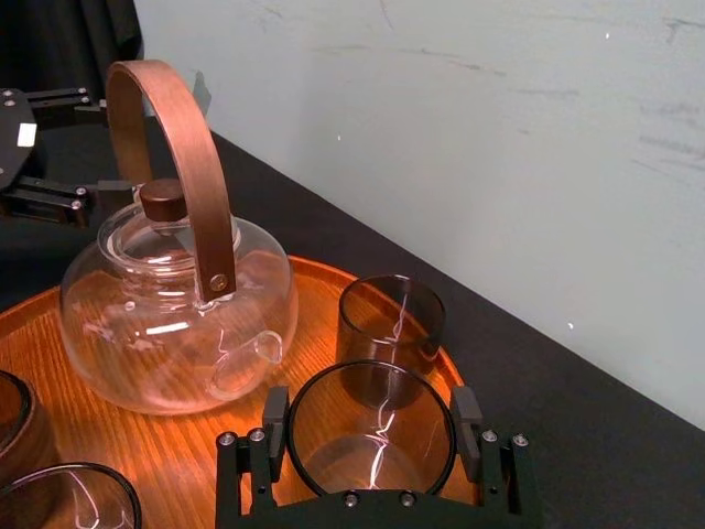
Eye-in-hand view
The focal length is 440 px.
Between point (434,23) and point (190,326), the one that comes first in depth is point (190,326).
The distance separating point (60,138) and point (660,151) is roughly 75.2 centimeters.
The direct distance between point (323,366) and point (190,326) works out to 10.6 centimeters.
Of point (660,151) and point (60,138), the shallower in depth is point (660,151).
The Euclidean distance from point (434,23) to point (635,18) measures 15.2 centimeters.
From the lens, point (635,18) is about 25.5 centimeters away.
